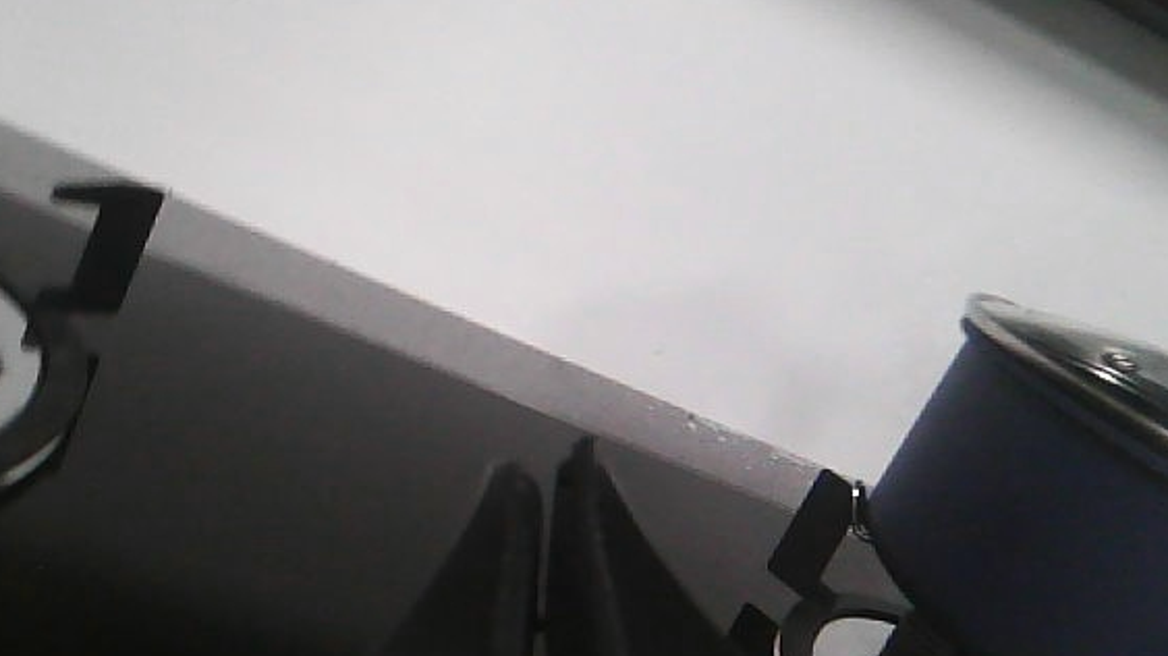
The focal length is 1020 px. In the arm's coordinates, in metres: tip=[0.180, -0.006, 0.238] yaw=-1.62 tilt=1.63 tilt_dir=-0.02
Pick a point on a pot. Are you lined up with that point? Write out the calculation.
Pot: pixel (1069, 515)
Spot straight below the gripper: below the image
Gap right in the image: about 0.175 m
Gap up in the image: about 0.155 m
Image right, in the arm's axes = (cos(yaw), sin(yaw)) = (cos(-1.62), sin(-1.62)) = (-0.049, -0.999)
Image up, in the arm's axes = (-sin(yaw), cos(yaw)) = (0.999, -0.049)
Move = gap right * image right + gap up * image up = 0.175 * (-0.049, -0.999) + 0.155 * (0.999, -0.049) = (0.146, -0.182) m
Target = tip + move = (0.180, -0.006) + (0.146, -0.182) = (0.326, -0.188) m
Length of the move = sqrt(0.146^2 + (-0.182)^2) = 0.233 m
Lined up (within 0.02 m)? 0.233 >= 0.02, so no
